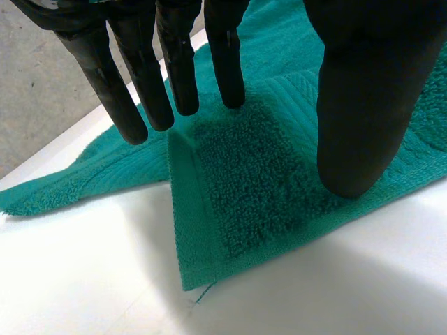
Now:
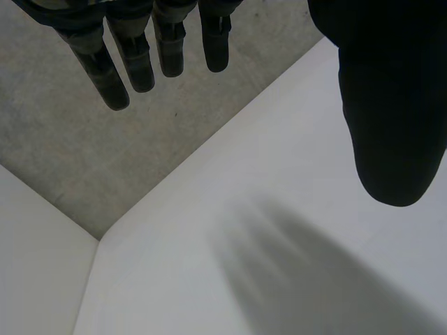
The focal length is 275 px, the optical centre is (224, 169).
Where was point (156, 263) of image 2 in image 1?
out of view
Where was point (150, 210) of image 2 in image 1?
out of view
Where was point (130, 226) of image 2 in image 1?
out of view
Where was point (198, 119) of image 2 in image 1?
[65, 94]
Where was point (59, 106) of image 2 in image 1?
out of view
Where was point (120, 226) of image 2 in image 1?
out of view
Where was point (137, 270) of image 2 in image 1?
out of view
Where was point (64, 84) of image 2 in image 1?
out of view
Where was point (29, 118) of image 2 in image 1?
out of view
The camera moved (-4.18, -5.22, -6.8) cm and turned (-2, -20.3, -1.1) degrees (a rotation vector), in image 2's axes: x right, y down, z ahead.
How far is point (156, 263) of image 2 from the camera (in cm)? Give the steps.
Match in image 1: out of view, so can't triangulate
Depth: about 40.6 cm
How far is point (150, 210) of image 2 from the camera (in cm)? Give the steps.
Match in image 1: out of view, so can't triangulate
Depth: about 59.6 cm
